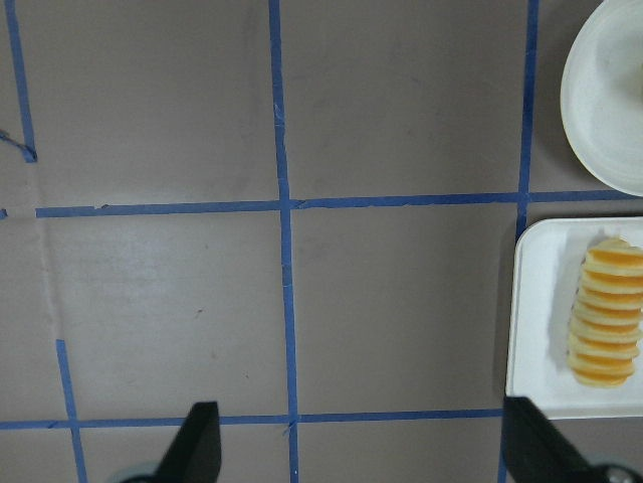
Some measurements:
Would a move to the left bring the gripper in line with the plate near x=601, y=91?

no

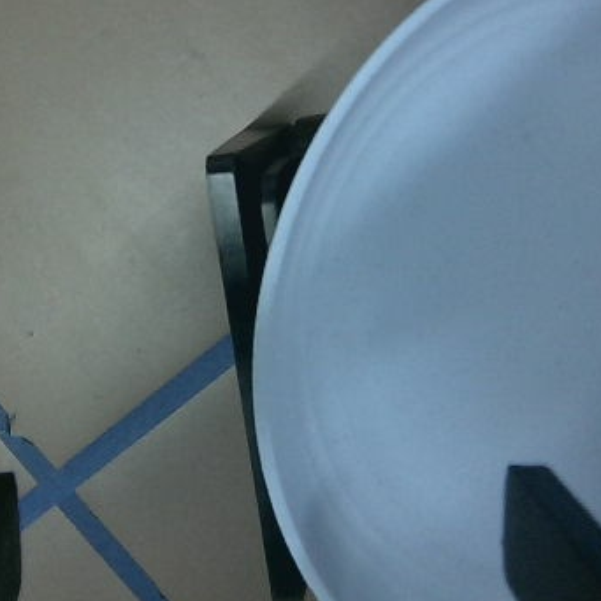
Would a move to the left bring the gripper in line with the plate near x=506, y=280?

no

